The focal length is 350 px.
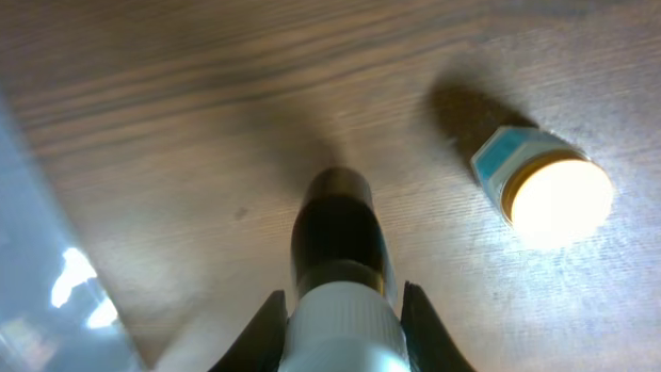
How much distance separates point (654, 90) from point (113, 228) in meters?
0.313

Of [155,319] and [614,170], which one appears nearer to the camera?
[614,170]

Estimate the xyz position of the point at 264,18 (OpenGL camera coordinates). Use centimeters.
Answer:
(-3.2, 8.1, -16.5)

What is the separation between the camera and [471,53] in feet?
0.542

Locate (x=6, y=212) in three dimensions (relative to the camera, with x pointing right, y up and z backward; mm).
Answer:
(-182, -15, -191)

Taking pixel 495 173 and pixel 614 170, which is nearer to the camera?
pixel 495 173

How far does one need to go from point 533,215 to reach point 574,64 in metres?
0.080

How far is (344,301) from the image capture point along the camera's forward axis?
0.257ft

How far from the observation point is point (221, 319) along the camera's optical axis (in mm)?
251

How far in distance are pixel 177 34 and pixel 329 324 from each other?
0.537ft

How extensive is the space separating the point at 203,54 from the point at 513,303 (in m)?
0.239

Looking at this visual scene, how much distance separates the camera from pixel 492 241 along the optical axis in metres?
0.208

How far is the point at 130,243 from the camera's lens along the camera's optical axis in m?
0.229

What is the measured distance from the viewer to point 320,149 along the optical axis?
19.1 centimetres

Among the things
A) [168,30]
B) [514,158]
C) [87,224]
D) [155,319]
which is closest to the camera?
[514,158]

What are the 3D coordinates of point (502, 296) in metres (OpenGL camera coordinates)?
(0.112, -0.072, -0.225)

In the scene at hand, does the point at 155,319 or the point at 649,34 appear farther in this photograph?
the point at 155,319

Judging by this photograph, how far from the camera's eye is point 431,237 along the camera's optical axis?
0.209m

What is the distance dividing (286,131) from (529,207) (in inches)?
4.78

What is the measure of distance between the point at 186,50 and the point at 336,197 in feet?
0.362

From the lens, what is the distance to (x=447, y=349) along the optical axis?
0.206ft

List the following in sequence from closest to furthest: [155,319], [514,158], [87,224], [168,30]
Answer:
[514,158], [168,30], [87,224], [155,319]

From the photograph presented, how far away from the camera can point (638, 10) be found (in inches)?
6.04
